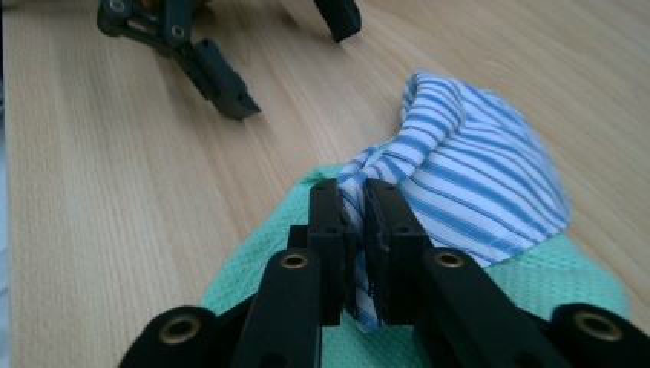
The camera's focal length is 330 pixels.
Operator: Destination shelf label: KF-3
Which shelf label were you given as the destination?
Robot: The destination shelf label is KF-3.
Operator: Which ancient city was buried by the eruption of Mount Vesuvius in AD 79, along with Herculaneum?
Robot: Pompeii was buried along with Herculaneum.
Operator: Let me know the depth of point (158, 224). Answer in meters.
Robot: Somewhere near 0.144 m.
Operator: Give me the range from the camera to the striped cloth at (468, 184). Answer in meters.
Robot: Roughly 0.134 m from the viewpoint.
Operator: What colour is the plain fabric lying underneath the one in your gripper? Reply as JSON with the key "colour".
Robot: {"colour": "green"}
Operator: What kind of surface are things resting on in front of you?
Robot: A light wood-grain tabletop
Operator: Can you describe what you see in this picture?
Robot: My black gripper is pinching a blue and white striped cloth above a green cloth on a wooden table, with part of another black gripper visible at the top.
